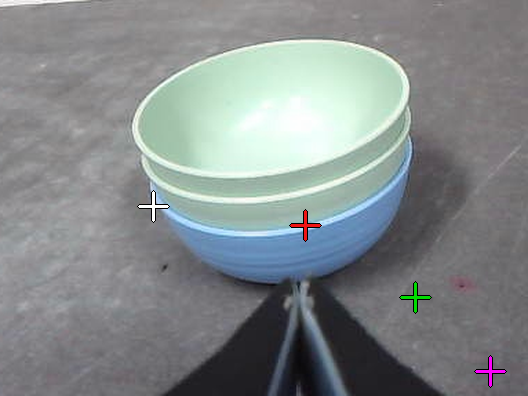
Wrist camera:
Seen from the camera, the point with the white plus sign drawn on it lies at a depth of 40.3 cm.
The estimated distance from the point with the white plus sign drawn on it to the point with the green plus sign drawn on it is 18.3 cm.
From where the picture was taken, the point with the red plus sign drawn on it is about 26.8 cm away.
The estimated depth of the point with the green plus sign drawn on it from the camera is 29.8 cm.
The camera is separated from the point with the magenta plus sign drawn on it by 25.7 cm.
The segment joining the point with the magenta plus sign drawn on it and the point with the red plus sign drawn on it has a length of 9.8 cm.
